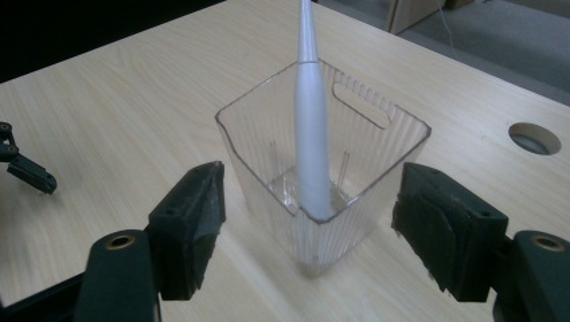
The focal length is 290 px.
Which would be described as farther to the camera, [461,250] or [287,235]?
[287,235]

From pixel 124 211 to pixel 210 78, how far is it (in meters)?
0.215

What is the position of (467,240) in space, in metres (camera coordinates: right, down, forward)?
(0.042, 0.019, 0.067)

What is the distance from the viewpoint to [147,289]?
0.051 m

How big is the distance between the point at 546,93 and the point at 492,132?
141.4cm

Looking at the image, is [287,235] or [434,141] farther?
[434,141]

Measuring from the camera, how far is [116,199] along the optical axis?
28.6cm

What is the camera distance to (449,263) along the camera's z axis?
0.237 ft

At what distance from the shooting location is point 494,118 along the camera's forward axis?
34.0 cm

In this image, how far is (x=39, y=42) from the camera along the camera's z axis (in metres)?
0.519

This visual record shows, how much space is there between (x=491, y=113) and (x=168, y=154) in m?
0.377

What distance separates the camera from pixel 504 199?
27.2cm

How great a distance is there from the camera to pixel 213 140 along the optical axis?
332 mm

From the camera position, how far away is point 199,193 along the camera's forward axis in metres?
0.077

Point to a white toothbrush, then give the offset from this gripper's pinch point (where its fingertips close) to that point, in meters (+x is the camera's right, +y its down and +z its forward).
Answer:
(311,134), offset (0.010, -0.025, 0.093)

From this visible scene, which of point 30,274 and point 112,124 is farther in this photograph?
point 112,124

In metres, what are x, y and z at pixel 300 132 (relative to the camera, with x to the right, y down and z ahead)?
(0.011, -0.020, 0.207)

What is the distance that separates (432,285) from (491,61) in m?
1.701
